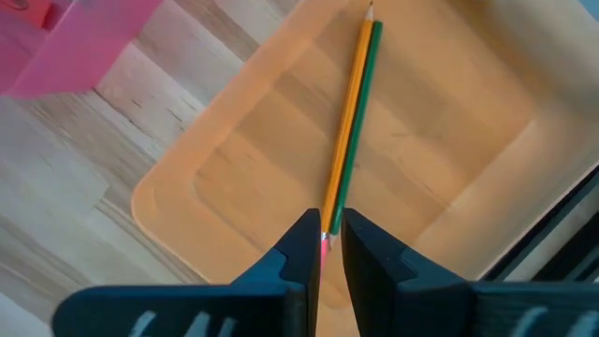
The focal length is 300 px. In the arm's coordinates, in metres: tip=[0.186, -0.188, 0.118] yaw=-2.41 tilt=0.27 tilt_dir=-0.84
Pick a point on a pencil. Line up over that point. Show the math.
Pencil: pixel (345, 131)
Where the gripper would land: (318, 178)
Gap right in the picture: about 0.020 m
Gap up in the picture: about 0.037 m
Picture right, in the arm's axes = (cos(yaw), sin(yaw)) = (cos(-2.41), sin(-2.41)) = (-0.744, -0.668)
Picture up, in the arm's axes = (-sin(yaw), cos(yaw)) = (0.668, -0.744)
Move = gap right * picture right + gap up * picture up = 0.020 * (-0.744, -0.668) + 0.037 * (0.668, -0.744) = (0.010, -0.041) m
Goal = tip + move = (0.186, -0.188) + (0.010, -0.041) = (0.196, -0.229) m
Length of the move = sqrt(0.010^2 + (-0.041)^2) = 0.042 m
Already lined up (within 0.02 m)? 0.042 >= 0.02, so no
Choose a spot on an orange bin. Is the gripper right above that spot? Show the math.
Orange bin: pixel (243, 122)
Where the gripper would land: (318, 178)
Gap right in the picture: about -0.057 m
Gap up in the picture: about 0.044 m
Picture right, in the arm's axes = (cos(yaw), sin(yaw)) = (cos(-2.41), sin(-2.41)) = (-0.744, -0.668)
Picture up, in the arm's axes = (-sin(yaw), cos(yaw)) = (0.668, -0.744)
Move = gap right * picture right + gap up * picture up = -0.057 * (-0.744, -0.668) + 0.044 * (0.668, -0.744) = (0.072, 0.005) m
Goal = tip + move = (0.186, -0.188) + (0.072, 0.005) = (0.258, -0.183) m
Length of the move = sqrt(0.072^2 + 0.005^2) = 0.072 m
Lined up (within 0.02 m)? 0.072 >= 0.02, so no
